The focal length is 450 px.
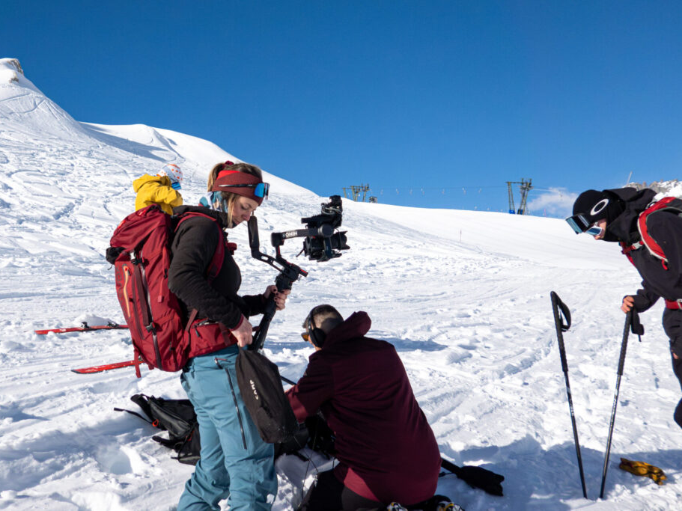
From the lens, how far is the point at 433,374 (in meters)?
5.64

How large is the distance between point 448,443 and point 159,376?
282 cm

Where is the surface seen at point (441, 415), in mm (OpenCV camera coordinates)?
(996, 1590, 4481)

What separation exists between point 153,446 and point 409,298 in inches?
344

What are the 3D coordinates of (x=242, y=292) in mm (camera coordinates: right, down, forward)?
(-2229, 830, 10209)

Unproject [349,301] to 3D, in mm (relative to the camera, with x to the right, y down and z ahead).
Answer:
(211, 1081, 10515)

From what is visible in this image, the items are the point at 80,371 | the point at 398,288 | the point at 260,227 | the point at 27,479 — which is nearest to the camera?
the point at 27,479

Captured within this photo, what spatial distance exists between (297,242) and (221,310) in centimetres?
1597

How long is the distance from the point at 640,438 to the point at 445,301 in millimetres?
6974

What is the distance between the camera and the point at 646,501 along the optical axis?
3.15 m

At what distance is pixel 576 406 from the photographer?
484 cm

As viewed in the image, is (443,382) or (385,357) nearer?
(385,357)

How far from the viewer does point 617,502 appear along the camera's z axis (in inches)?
124

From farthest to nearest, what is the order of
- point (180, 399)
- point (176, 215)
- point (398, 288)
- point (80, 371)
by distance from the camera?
point (398, 288)
point (80, 371)
point (180, 399)
point (176, 215)

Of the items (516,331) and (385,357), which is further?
(516,331)

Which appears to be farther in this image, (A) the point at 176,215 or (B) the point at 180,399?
(B) the point at 180,399

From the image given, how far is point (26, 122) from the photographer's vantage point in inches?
1260

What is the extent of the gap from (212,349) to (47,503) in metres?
1.44

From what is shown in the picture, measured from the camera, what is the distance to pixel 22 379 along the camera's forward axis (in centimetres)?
433

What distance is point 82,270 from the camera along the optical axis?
10.9m

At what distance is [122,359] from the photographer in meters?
5.14

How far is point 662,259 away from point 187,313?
2763 millimetres

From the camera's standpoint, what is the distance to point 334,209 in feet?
8.38
